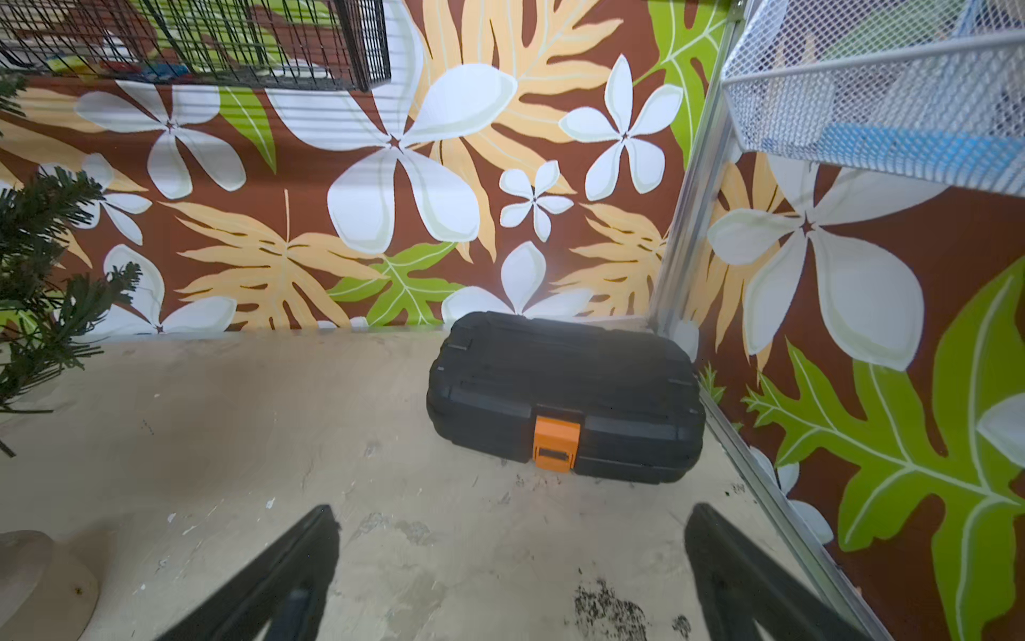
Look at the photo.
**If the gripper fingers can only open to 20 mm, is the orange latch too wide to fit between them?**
yes

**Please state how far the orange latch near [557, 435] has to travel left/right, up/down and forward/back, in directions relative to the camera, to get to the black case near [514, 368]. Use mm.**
left 35 mm, up 46 mm, forward 40 mm

